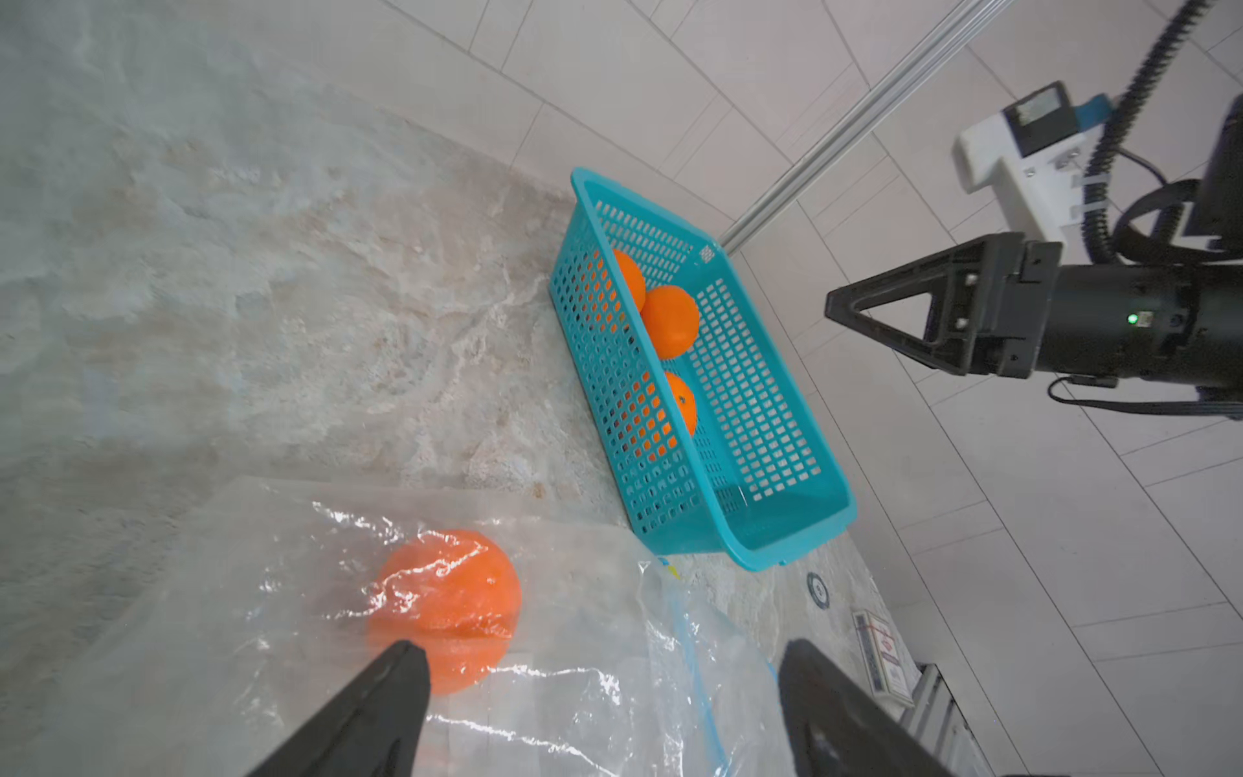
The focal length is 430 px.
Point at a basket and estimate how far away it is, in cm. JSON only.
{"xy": [748, 492], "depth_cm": 50.7}
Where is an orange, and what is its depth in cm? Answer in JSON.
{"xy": [671, 311], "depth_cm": 45.7}
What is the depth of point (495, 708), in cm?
24.0
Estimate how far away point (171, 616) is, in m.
0.18
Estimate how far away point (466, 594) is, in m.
0.21
